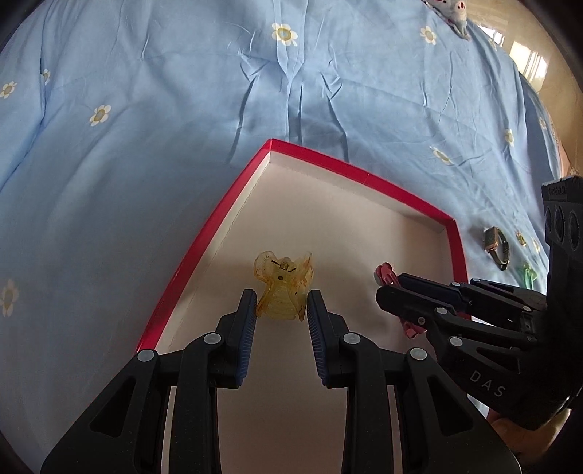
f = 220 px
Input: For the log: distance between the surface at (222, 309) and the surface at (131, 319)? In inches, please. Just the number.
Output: 2.6
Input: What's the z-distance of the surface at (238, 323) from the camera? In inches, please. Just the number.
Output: 3.5
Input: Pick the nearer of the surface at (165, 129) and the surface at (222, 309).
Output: surface at (222, 309)
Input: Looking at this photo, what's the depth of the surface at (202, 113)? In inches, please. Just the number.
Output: 10.5
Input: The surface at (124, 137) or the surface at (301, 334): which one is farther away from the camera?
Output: surface at (124, 137)
